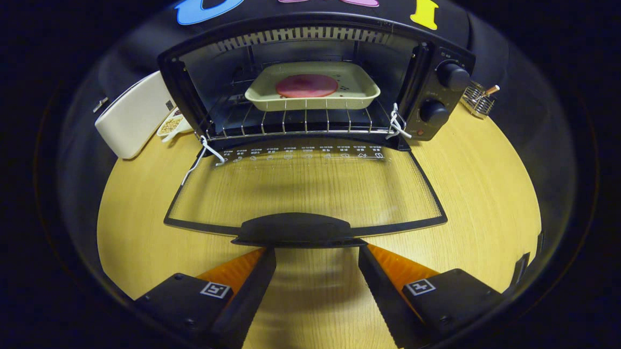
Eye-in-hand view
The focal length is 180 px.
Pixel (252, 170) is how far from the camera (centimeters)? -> 22.3
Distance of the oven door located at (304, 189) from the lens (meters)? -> 0.205
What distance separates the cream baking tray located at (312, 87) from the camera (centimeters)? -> 20.2
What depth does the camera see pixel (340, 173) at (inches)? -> 8.6
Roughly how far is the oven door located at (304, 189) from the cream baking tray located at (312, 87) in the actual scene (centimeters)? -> 15.0
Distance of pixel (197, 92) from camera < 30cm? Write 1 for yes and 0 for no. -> 1
